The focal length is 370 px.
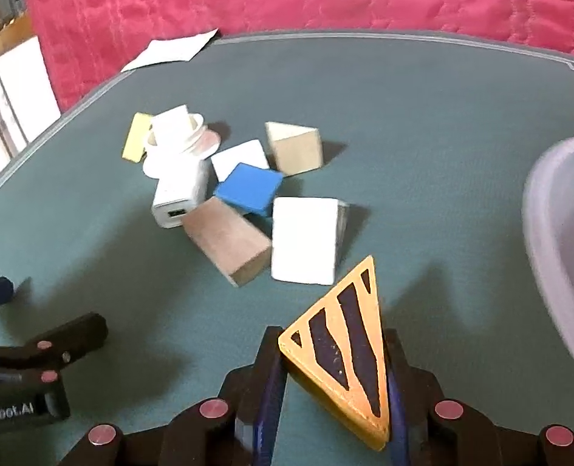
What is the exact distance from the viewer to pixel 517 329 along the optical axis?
0.14 metres

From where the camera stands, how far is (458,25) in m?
0.42

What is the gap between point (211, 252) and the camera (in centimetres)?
19.4

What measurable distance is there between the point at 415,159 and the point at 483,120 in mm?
86

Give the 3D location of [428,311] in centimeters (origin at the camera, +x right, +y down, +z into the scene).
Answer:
(6.4, 3.6, 15.9)

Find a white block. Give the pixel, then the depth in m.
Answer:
(305, 239), 0.185 m

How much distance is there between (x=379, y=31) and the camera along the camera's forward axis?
0.46 metres

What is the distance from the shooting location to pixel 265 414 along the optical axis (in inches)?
3.02

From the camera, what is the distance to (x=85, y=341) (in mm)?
159

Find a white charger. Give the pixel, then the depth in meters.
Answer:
(179,197), 0.220 meters

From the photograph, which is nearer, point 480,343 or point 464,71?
point 480,343

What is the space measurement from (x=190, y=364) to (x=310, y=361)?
3.50 inches

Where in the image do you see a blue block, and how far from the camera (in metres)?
[250,189], 0.213 metres

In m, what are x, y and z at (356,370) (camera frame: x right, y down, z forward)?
(0.018, 0.037, 0.094)

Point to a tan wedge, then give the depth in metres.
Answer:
[294,147], 0.235 metres

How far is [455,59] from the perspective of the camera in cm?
36.0

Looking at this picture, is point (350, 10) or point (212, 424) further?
point (350, 10)

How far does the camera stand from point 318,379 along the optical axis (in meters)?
0.09

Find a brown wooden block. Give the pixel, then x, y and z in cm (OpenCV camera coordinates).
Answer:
(231, 243), at (-2.9, 0.5, 19.4)

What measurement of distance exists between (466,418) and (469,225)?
145 mm

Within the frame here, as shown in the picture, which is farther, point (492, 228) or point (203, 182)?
point (203, 182)

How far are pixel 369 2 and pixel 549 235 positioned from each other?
458 millimetres
